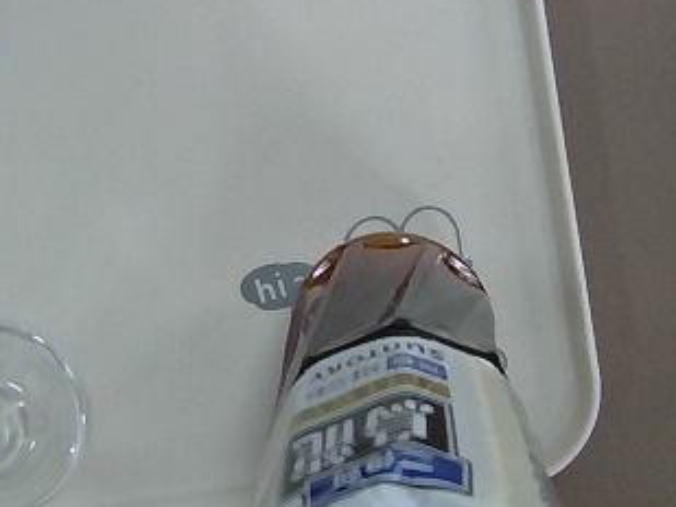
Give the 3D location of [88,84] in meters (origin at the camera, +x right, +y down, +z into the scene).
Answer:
(-0.088, -0.060, 0.354)

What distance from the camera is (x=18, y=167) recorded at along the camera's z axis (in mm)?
358

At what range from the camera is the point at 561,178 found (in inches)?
13.54

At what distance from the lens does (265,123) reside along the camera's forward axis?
1.155ft

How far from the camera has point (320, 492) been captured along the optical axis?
17.9 cm

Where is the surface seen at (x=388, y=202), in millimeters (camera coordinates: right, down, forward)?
(18, -18, 352)

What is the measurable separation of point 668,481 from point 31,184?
0.808 feet

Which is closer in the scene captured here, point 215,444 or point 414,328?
point 414,328

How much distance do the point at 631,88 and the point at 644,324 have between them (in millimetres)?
82

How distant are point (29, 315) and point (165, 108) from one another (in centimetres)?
8.8

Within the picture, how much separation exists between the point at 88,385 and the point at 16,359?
1.08 inches

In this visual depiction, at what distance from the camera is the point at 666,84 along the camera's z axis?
1.134 ft

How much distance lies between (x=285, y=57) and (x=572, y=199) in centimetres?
11.1

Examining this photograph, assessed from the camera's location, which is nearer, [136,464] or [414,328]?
[414,328]

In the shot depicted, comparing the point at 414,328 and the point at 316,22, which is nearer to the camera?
the point at 414,328

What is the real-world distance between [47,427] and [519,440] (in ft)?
0.714

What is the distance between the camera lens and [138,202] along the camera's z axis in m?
0.357

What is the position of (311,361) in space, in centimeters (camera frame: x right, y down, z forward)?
(-0.6, 2.5, 23.9)

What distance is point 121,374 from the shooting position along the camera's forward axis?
1.185 feet

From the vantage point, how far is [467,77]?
1.139ft

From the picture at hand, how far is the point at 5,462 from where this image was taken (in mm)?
364
